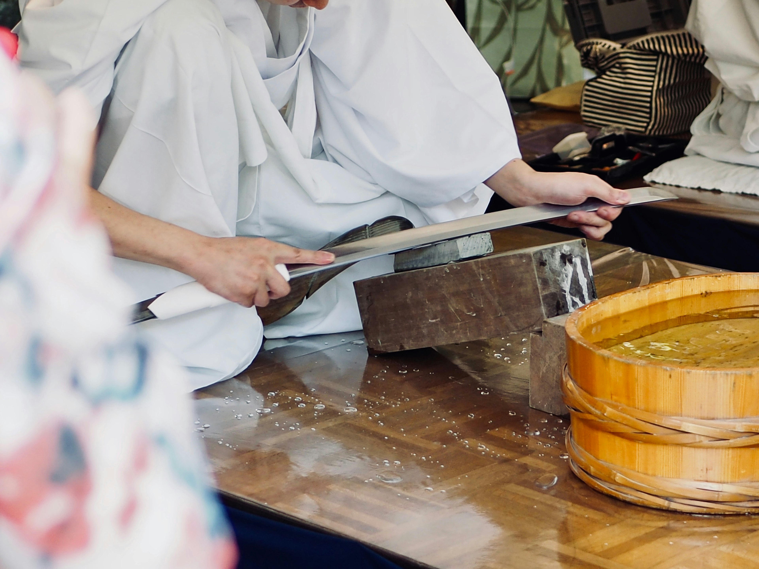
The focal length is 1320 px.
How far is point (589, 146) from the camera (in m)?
2.673
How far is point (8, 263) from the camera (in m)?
0.783
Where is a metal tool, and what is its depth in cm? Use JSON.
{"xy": [391, 244], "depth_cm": 161.2}
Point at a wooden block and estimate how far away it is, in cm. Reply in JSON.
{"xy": [474, 298], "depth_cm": 163.1}
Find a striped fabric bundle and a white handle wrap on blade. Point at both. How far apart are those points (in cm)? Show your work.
Striped fabric bundle: at (645, 83), depth ≈ 287.7 cm
White handle wrap on blade: at (192, 298), depth ≈ 154.9 cm
Offset in the image plane ≈ 92.0 cm
Depth offset = 287.7 - 154.9 = 132.8 cm
Distance = sqrt(offset in the image plane^2 + depth offset^2) = sqrt(92.0^2 + 132.8^2) = 161.6 cm
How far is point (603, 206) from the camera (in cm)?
172.3
